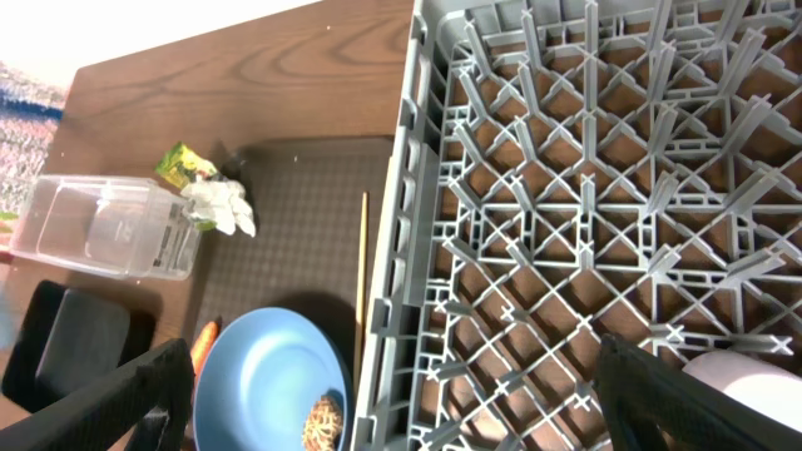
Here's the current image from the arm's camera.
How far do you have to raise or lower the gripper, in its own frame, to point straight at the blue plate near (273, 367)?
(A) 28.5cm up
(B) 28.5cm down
B

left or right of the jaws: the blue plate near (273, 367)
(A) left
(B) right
A

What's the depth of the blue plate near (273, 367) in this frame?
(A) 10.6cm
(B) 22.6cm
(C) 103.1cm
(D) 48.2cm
D

